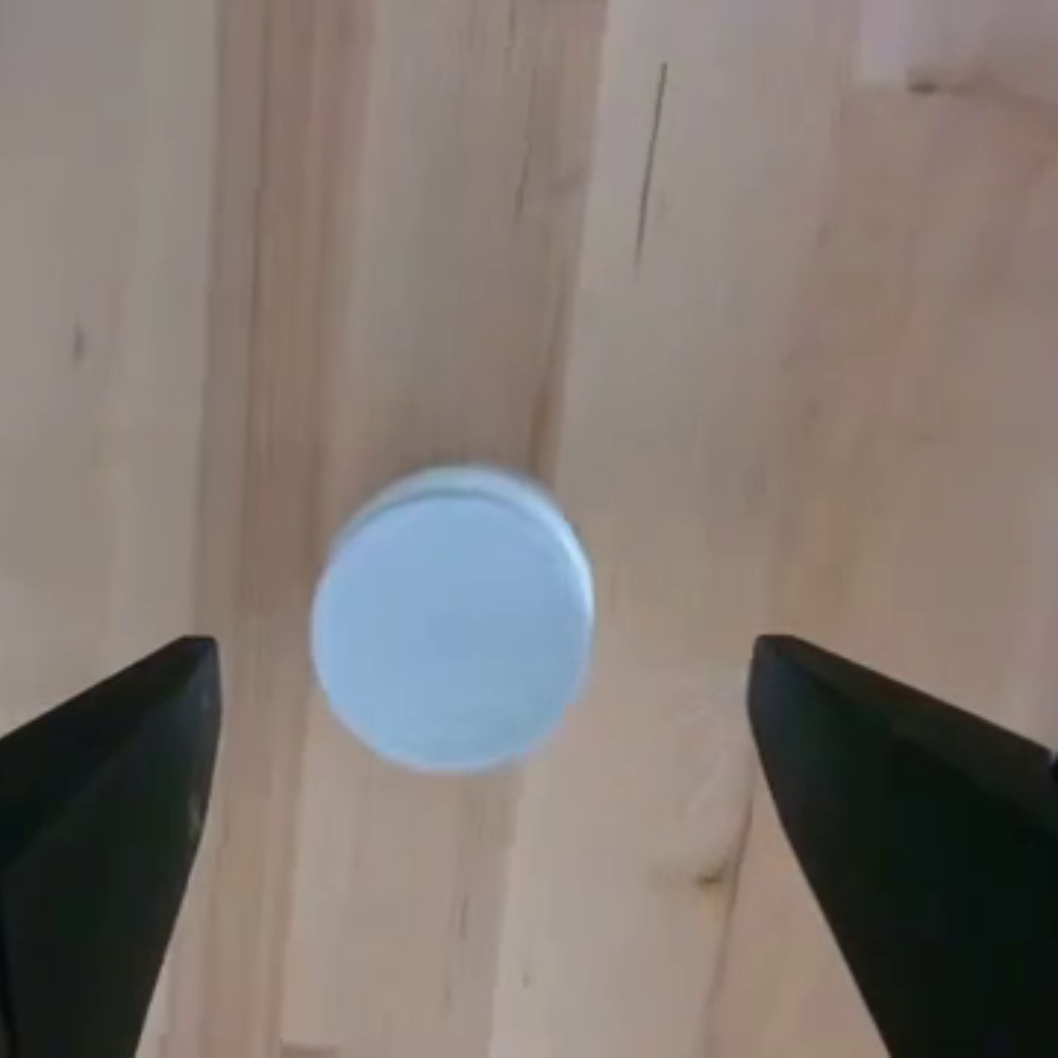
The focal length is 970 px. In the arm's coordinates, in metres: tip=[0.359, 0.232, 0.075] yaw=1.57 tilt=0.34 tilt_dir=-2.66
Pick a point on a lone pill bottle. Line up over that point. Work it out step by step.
Lone pill bottle: pixel (454, 621)
Where the gripper would land: (518, 668)
Gap right in the picture ≈ -0.008 m
Gap up in the picture ≈ 0.006 m
Picture right, in the arm's axes = (cos(yaw), sin(yaw)) = (cos(1.57), sin(1.57)) = (0.001, 1.000)
Picture up, in the arm's axes = (-sin(yaw), cos(yaw)) = (-1.000, 0.001)
Move = gap right · picture right + gap up · picture up = -0.008 · (0.001, 1.000) + 0.006 · (-1.000, 0.001) = (-0.006, -0.008) m
New position = tip + move = (0.359, 0.232) + (-0.006, -0.008) = (0.353, 0.224) m
Distance to move = √((-0.006)² + (-0.008)²) = 0.010 m
Lined up to begin with (within 0.02 m)? 0.010 < 0.02, so yes
